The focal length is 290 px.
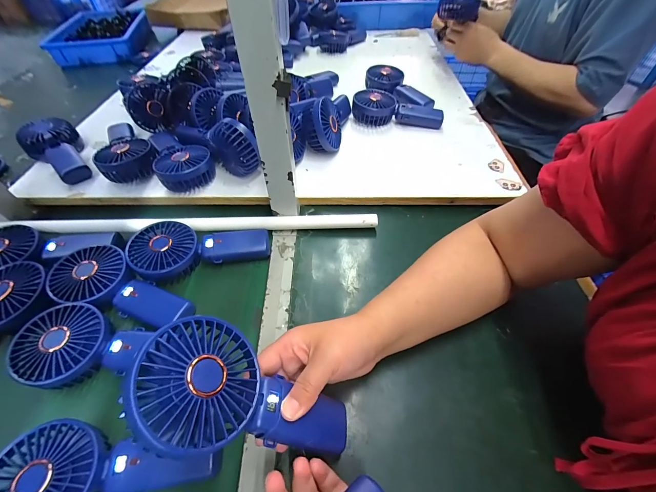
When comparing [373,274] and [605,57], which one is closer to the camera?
[373,274]

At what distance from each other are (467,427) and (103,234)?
0.524 metres

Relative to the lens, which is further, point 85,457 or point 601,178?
point 85,457

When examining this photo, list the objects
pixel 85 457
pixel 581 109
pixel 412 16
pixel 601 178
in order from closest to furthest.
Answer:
pixel 601 178
pixel 85 457
pixel 581 109
pixel 412 16

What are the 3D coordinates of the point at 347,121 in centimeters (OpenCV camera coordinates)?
(4.1, -25.6, 60.8)

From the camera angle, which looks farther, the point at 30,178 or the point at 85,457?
the point at 30,178

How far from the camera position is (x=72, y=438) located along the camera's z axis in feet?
0.859

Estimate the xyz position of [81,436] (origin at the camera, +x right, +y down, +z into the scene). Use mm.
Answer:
(-220, 170, 263)

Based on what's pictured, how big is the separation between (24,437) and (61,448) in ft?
0.116

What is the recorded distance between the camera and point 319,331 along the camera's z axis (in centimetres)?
25.8

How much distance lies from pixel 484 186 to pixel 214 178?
0.450 m

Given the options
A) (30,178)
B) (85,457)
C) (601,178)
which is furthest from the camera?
(30,178)

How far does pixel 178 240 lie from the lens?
15.87 inches

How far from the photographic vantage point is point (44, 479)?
0.797 ft

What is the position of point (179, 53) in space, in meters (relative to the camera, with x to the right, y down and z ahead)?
(-0.436, -0.563, 0.863)

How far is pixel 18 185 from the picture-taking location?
0.501 meters

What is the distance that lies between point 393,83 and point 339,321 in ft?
1.918

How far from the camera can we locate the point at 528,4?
685mm

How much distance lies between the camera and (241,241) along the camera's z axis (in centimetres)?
42.3

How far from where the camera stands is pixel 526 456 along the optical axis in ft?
0.899

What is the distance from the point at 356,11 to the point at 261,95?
2.756 ft

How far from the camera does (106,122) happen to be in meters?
0.572

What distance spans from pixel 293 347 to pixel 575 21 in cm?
81.6
